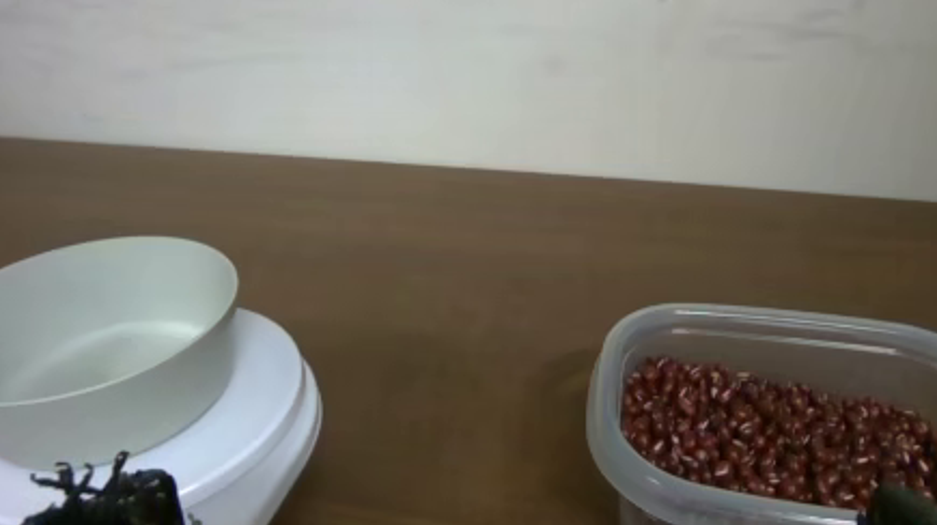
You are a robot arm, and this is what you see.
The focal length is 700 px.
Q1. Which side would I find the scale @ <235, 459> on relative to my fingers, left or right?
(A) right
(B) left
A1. (B)

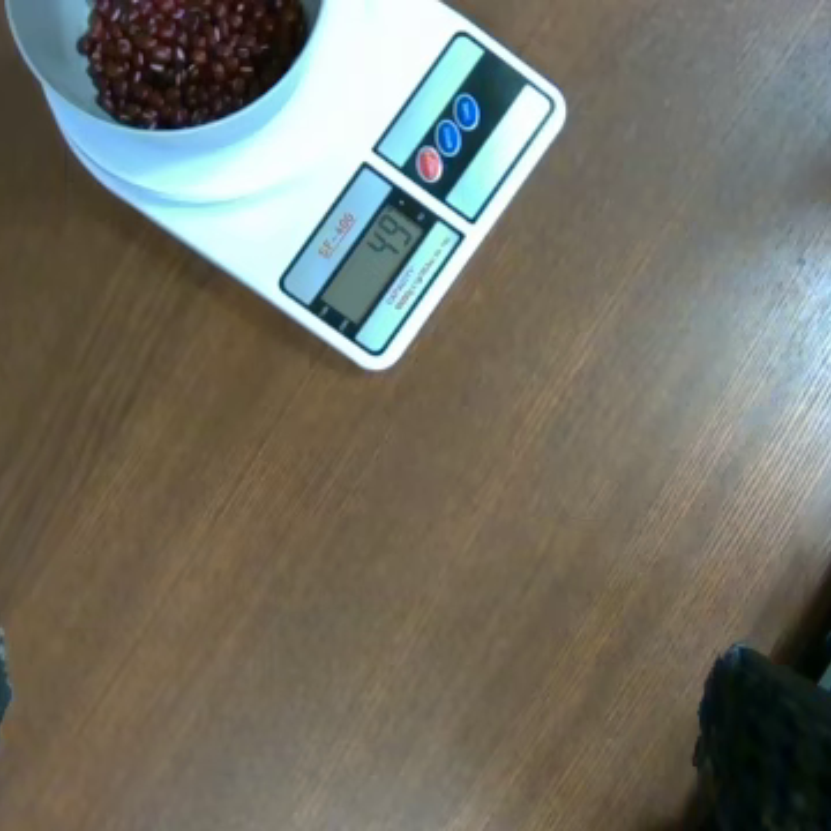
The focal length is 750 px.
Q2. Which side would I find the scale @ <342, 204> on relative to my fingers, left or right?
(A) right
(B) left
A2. (B)

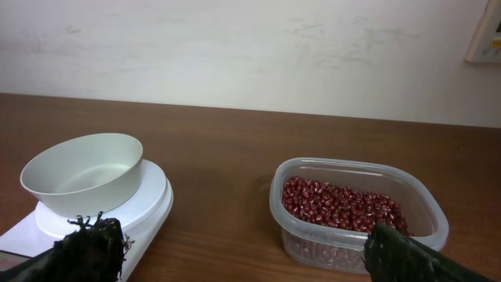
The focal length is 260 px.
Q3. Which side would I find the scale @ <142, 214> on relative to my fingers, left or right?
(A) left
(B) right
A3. (A)

